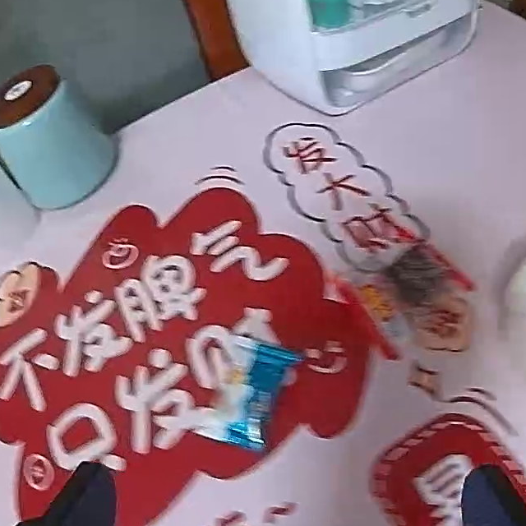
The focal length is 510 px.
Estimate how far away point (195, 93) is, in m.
0.56
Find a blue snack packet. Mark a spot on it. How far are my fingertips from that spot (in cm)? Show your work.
Where the fingertips would meet: at (281, 468), depth ≈ 13.1 cm
Blue snack packet: at (238, 415), depth ≈ 34.7 cm
Forward = object depth − fingertip depth = 34.7 − 13.1 = 21.6 cm
Right of the fingertips ≈ -3.0 cm
Down from the fingertips ≈ 2.0 cm
Total distance = √(forward² + right² + down²) = √(21.6² + (-3.0)² + 2.0²) = 21.9 cm
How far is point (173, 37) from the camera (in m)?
0.53
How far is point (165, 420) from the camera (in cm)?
37.4
